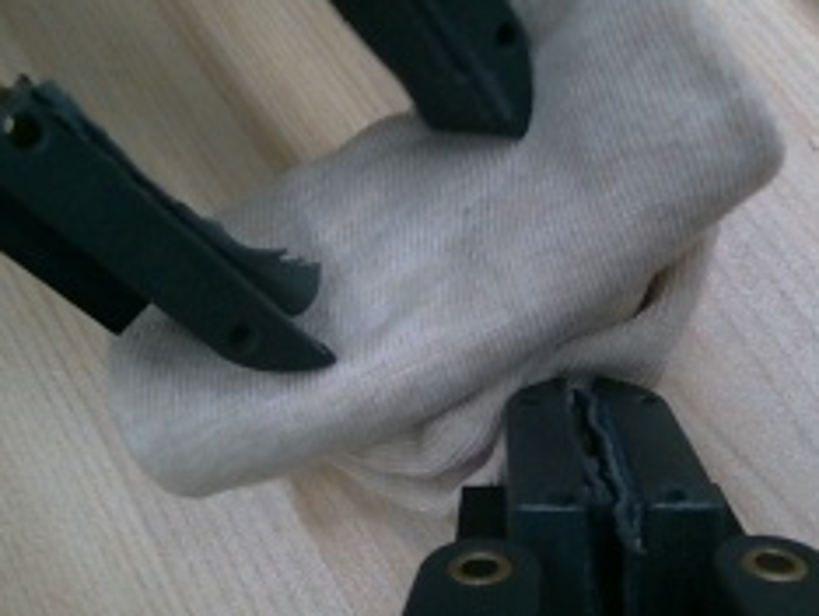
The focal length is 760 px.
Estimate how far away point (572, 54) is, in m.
0.08
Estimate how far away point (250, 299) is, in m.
0.08
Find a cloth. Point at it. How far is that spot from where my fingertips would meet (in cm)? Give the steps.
Where the fingertips would meet: pixel (573, 432), depth ≈ 11.2 cm
Cloth: pixel (512, 253), depth ≈ 8.7 cm
Forward = object depth − fingertip depth = 8.7 − 11.2 = -2.5 cm
Right of the fingertips ≈ -0.9 cm
Down from the fingertips ≈ -2.2 cm
Total distance = √(forward² + right² + down²) = √((-2.5)² + (-0.9)² + (-2.2)²) = 3.4 cm
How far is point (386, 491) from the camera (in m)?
0.11
